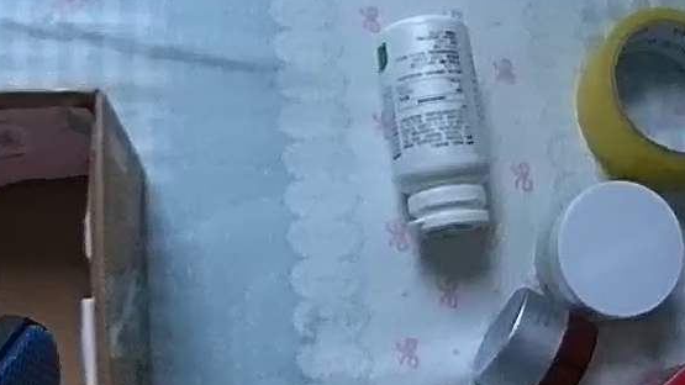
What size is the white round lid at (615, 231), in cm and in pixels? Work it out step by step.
Real span ≈ 6.5 cm
Opposite edges: (615, 180), (615, 320)
Span in the image = 320 - 180 = 140 px
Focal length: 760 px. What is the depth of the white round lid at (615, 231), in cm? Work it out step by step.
Depth = focal length × real span / span in the image = 760 × 6.5 / 140 = 35.3 cm
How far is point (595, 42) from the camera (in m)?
0.412
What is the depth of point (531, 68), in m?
0.403
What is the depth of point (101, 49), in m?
0.377
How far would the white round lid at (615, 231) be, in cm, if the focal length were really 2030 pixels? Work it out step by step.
Depth = focal length × real span / span in the image = 2030 × 6.5 / 140 = 94.2 cm
